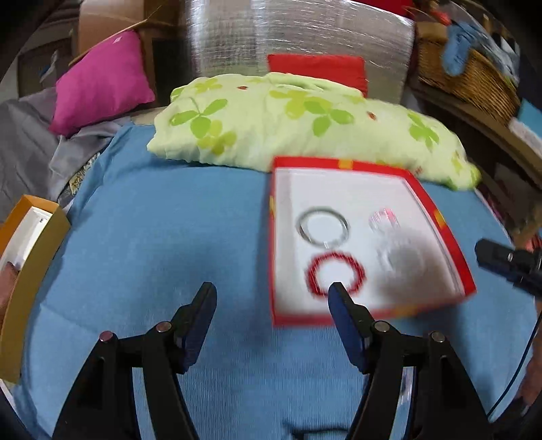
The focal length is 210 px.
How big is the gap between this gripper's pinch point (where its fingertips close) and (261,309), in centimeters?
7.3

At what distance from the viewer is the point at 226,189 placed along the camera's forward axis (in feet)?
1.039

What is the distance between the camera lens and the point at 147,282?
7.99 inches

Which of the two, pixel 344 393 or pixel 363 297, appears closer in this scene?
pixel 344 393

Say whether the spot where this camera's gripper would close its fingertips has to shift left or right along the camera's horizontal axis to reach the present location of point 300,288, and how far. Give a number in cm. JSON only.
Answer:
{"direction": "right", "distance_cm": 3.1}

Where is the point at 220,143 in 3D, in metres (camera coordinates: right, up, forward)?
(-0.082, 0.146, 0.312)

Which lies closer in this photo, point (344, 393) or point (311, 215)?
point (344, 393)

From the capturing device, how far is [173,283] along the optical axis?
205mm

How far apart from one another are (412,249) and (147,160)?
50.8 centimetres

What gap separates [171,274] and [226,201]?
13.3 centimetres

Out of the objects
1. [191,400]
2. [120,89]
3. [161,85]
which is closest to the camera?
[191,400]

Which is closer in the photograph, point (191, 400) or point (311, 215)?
point (191, 400)

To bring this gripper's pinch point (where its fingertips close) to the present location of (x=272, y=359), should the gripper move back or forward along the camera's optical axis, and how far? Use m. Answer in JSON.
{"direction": "forward", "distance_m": 0.028}

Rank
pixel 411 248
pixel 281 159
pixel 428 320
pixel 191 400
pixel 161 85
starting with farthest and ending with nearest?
pixel 161 85
pixel 281 159
pixel 411 248
pixel 428 320
pixel 191 400

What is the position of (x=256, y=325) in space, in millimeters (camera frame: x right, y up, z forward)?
(-13, -86, 180)

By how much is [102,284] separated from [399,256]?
1.243ft

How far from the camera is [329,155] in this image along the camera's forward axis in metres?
0.334

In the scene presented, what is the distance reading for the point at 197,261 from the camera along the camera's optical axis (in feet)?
0.741

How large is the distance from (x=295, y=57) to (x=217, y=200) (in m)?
0.749

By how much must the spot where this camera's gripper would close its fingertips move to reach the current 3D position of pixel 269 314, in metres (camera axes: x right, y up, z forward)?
(-0.001, -0.043, 0.057)

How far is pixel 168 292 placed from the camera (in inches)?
7.77

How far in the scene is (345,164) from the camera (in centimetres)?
33.5

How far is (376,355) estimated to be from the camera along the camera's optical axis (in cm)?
6.1

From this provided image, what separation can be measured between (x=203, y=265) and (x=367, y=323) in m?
0.187

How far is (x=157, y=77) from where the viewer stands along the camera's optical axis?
56.7cm

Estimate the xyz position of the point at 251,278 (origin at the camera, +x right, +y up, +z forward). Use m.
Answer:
(-0.020, -0.048, 0.214)

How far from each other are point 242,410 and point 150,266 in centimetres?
18.6
